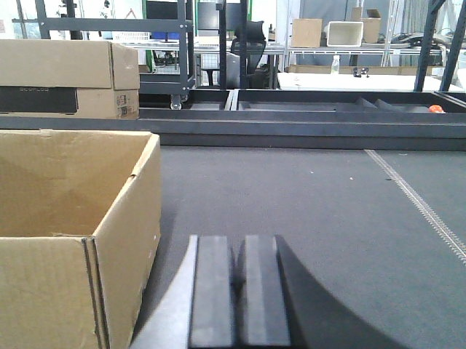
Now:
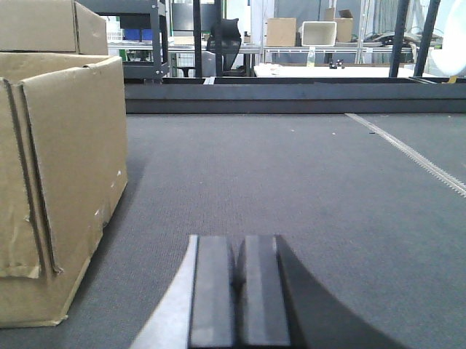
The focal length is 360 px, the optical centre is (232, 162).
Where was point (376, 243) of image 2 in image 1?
[380, 322]
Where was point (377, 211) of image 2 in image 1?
[384, 283]
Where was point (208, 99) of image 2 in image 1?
[232, 134]
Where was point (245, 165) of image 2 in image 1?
[265, 218]
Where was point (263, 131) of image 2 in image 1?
[284, 173]
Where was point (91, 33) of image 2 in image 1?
[124, 66]
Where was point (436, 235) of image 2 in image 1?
[435, 316]
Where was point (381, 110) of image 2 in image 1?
[399, 147]
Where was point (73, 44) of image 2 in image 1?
[109, 82]
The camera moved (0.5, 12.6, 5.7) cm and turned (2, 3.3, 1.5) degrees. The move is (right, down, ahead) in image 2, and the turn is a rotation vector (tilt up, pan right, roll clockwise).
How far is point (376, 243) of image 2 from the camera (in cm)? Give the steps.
Match in image 1: (380, 322)
Lens distortion: small
Corrected for the turn = (380, 322) rotated by (-2, -3.3, -1.5) degrees = (363, 330)
Shift in y = 330 - 243 = 87 px
Pixels from centre = 330 - 162 = 168 px
Depth = (focal length * move down - pixels from centre * move ahead) / shift = (360 * 12.6 - 168 * 5.7) / 87 = (4536 - 957.6) / 87 = 3578.4 / 87 = 41.1 cm
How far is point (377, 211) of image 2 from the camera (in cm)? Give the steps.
Match in image 1: (384, 283)
Lens distortion: small
Corrected for the turn = (384, 283) rotated by (-2, -3.3, -1.5) degrees = (365, 291)
Shift in y = 291 - 211 = 80 px
Pixels from centre = 291 - 162 = 129 px
Depth = (focal length * move down - pixels from centre * move ahead) / shift = (360 * 12.6 - 129 * 5.7) / 80 = (4536 - 735.3) / 80 = 3800.7 / 80 = 47.5 cm
